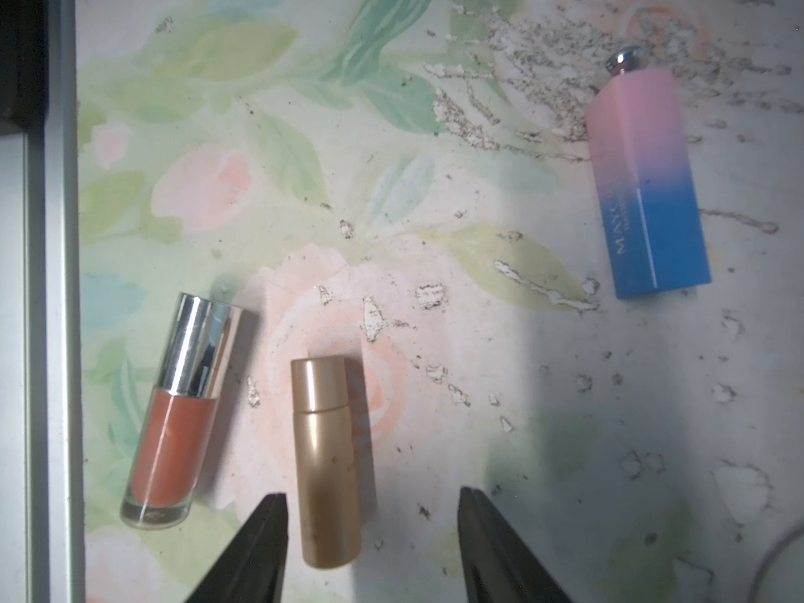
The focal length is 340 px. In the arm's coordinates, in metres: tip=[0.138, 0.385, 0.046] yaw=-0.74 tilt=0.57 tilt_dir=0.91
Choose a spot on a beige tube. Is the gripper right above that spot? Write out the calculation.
Beige tube: at (321, 411)
Going straight down, the gripper lands at: (369, 465)
Gap right in the picture ≈ -0.016 m
Gap up in the picture ≈ 0.022 m
Picture right, in the arm's axes = (cos(yaw), sin(yaw)) = (cos(-0.74), sin(-0.74)) = (0.738, -0.674)
Picture up, in the arm's axes = (-sin(yaw), cos(yaw)) = (0.674, 0.738)
Move = gap right × picture right + gap up × picture up = -0.016 × (0.738, -0.674) + 0.022 × (0.674, 0.738) = (0.003, 0.027) m
New position = tip + move = (0.138, 0.385) + (0.003, 0.027) = (0.141, 0.412) m
Distance to move = √(0.003² + 0.027²) = 0.027 m
Lined up (within 0.02 m)? 0.027 ≥ 0.02, so no
